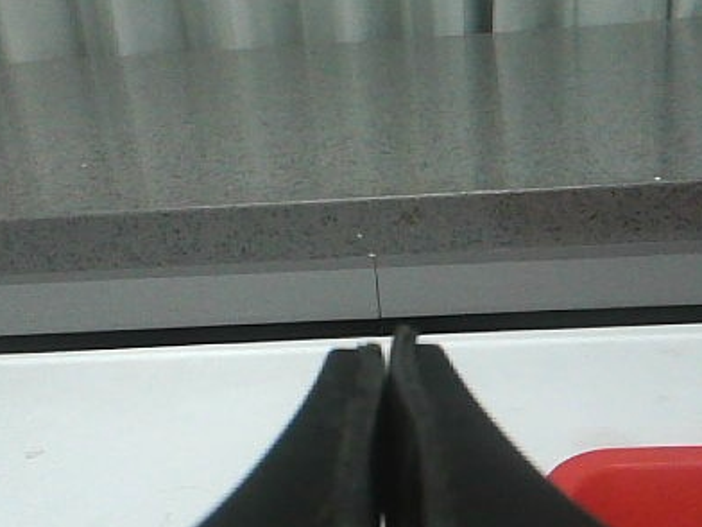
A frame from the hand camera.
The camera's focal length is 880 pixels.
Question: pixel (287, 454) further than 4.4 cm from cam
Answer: yes

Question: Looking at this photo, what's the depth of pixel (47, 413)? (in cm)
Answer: around 53.5 cm

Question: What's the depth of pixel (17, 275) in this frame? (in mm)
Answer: around 586 mm

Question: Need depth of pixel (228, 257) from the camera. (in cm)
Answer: around 56.8 cm

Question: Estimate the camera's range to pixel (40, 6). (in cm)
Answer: around 114.4 cm

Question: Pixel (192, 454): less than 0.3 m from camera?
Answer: no

